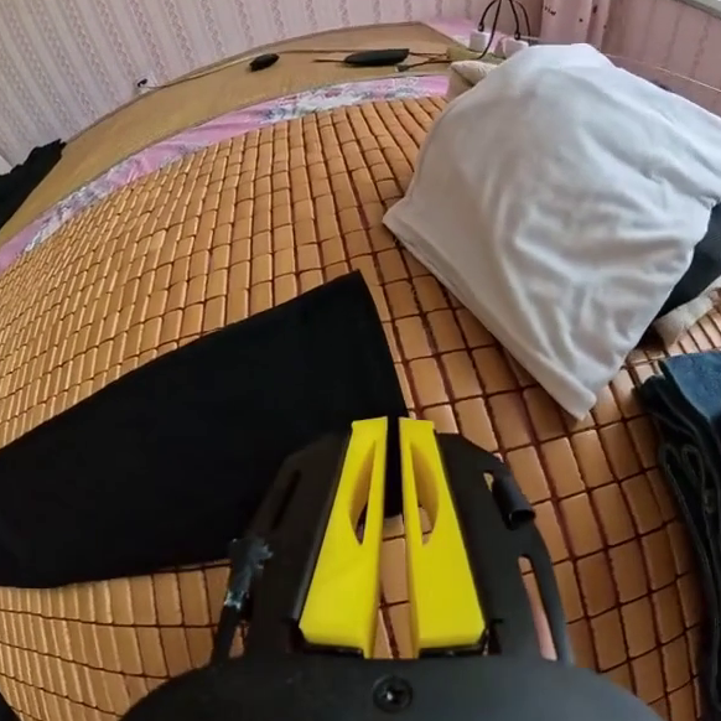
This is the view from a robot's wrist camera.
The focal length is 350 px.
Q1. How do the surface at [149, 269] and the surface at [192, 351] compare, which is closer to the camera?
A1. surface at [192, 351]

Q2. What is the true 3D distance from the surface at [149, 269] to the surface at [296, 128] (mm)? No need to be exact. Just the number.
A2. 318

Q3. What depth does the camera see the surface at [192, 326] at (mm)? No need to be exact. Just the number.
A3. 305

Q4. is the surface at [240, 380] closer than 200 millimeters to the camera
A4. nope

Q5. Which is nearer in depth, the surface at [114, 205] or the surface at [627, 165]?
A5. surface at [627, 165]

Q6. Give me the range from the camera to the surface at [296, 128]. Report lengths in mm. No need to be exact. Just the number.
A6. 494

